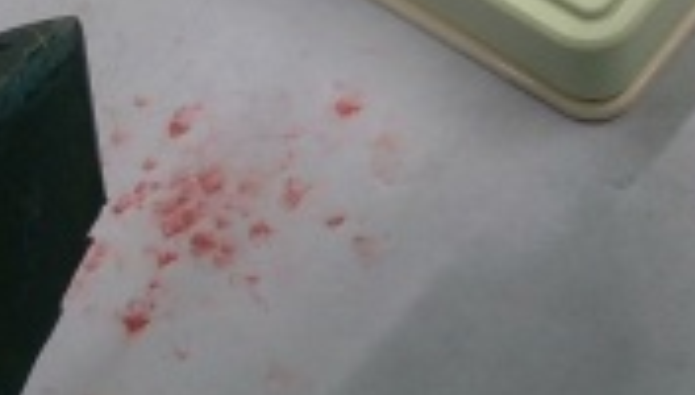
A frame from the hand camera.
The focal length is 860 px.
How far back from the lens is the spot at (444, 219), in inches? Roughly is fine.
5 inches
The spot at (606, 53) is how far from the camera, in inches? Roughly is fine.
5 inches
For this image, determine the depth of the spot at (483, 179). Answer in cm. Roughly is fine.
14 centimetres
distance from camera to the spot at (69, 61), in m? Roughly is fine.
0.10 metres
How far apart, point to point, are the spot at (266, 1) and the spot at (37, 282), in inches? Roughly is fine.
4 inches
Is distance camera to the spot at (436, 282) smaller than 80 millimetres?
no
